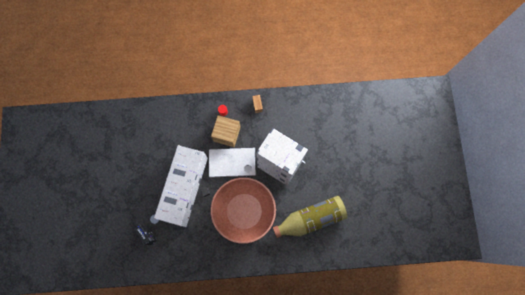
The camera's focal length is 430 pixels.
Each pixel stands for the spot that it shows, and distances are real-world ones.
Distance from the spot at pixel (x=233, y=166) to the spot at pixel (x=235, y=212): 13 centimeters
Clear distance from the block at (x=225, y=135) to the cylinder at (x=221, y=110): 2 centimeters
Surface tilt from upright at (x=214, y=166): 90 degrees
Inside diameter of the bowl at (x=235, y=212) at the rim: 16 centimeters
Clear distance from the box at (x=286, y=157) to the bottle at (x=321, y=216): 8 centimeters
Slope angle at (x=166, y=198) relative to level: 0 degrees
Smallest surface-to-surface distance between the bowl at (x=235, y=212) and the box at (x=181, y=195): 6 centimeters
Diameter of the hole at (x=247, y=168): 2 centimeters
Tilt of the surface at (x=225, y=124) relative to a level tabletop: 0 degrees
